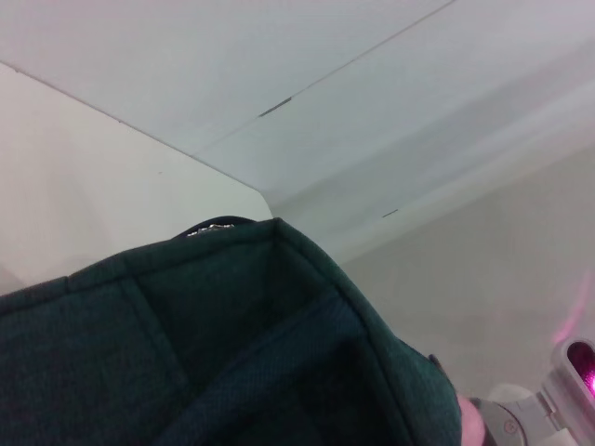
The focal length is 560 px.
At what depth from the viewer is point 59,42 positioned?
440mm

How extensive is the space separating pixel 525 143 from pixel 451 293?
0.586 m

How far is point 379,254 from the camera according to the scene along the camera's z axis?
1767mm

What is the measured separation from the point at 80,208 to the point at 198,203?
0.723 ft

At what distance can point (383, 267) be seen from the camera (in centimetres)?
176.3

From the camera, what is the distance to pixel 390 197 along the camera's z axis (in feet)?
4.078

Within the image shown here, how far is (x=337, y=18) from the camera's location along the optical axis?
550 millimetres

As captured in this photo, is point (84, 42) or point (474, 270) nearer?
point (84, 42)

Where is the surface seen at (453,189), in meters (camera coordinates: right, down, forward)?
(0.401, -0.091, 1.412)

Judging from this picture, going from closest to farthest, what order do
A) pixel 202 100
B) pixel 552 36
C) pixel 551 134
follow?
pixel 202 100 < pixel 552 36 < pixel 551 134

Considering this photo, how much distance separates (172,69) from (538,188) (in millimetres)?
1400

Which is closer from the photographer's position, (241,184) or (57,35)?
(57,35)

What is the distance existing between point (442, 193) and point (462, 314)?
1.537ft

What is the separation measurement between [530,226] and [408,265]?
0.365m

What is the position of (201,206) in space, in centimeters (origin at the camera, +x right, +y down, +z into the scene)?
(-10.7, -2.3, 66.9)

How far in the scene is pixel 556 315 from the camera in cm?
163.9

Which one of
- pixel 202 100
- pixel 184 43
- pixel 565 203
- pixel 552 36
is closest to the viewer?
pixel 184 43

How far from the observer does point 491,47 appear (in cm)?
74.5

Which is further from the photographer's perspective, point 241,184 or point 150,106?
point 241,184

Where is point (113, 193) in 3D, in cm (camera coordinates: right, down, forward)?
(-15.8, -2.9, 50.7)

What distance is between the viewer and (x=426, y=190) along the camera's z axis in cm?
131.1

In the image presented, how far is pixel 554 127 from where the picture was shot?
4.100ft

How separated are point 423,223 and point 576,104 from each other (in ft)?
2.010
